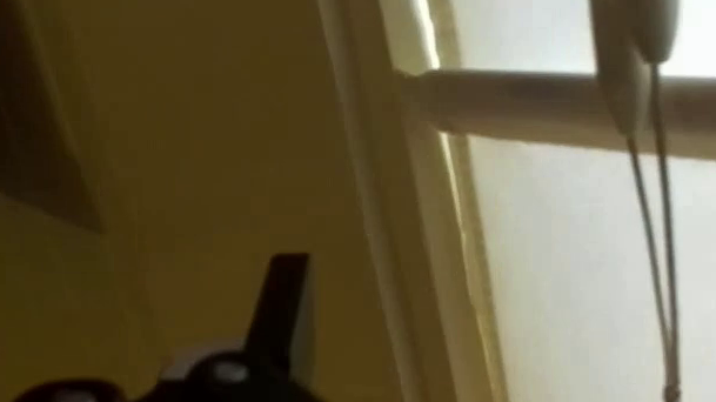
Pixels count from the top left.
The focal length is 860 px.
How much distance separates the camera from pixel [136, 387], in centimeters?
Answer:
49
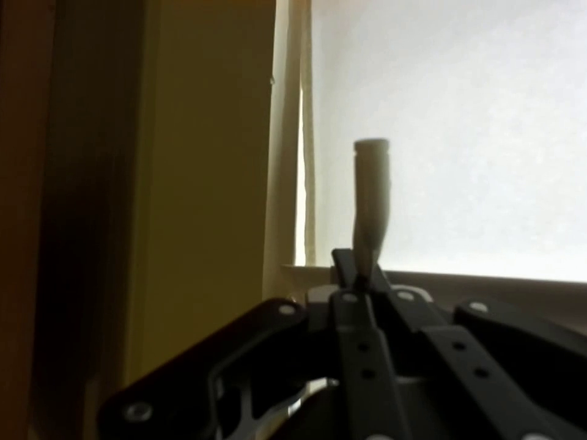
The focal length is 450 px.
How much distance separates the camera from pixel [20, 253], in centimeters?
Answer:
36
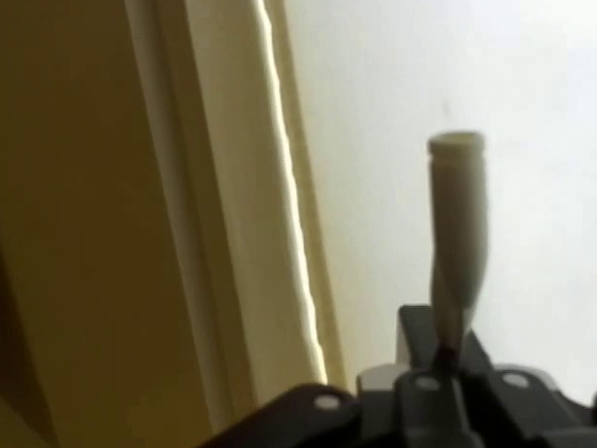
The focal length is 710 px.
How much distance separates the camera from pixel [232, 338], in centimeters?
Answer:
20
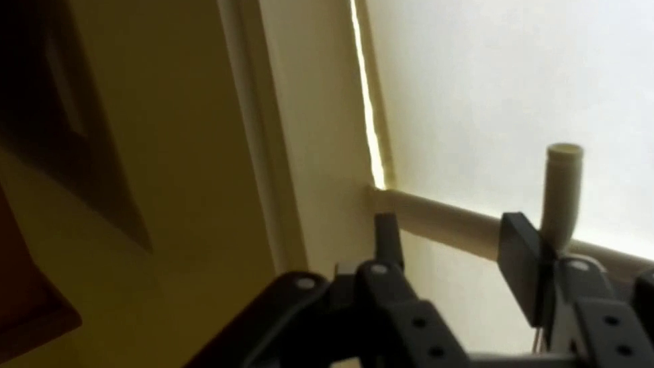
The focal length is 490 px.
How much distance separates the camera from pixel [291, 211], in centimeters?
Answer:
21
